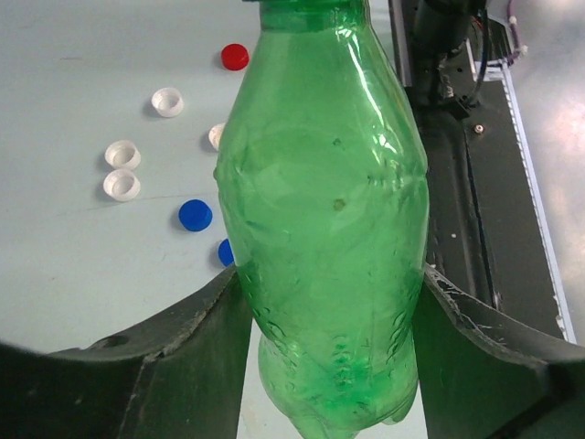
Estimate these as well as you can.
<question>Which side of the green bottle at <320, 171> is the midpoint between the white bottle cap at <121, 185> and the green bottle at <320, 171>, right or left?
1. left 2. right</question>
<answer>1</answer>
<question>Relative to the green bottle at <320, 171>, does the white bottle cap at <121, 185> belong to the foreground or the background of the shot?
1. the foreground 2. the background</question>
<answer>2</answer>
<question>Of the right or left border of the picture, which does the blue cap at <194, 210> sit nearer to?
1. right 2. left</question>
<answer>2</answer>
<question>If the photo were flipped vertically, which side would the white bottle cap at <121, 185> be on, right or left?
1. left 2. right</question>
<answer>1</answer>
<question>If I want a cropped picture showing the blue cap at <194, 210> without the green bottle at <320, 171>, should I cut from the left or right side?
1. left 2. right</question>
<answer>2</answer>
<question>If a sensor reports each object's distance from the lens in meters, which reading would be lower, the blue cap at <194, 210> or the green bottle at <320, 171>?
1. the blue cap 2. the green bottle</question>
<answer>2</answer>
